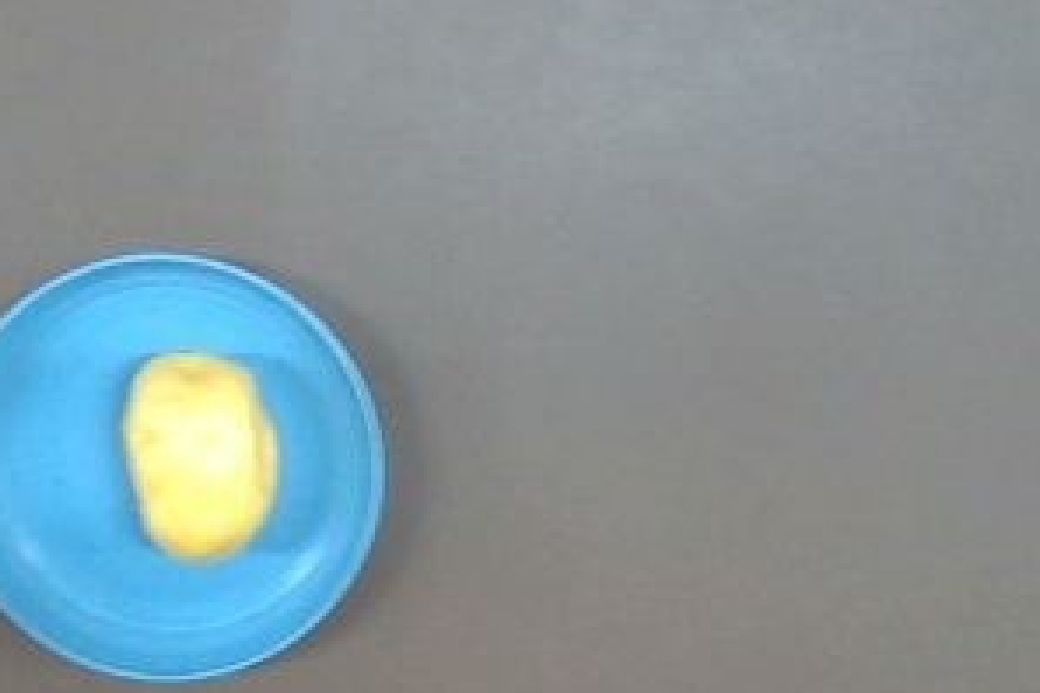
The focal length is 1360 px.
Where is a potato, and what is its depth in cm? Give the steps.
Location: (194, 428)
Edges: (182, 354), (223, 557)
Size in pixels = √((223 − 182)² + (557 − 354)²) = 207 px
True size ≈ 9.1 cm
Depth = focal length × true size ÷ size in pixels = 1360 × 9.1 ÷ 207 = 59.8 cm
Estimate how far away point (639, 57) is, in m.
0.61
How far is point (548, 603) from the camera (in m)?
0.65
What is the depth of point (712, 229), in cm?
62.6
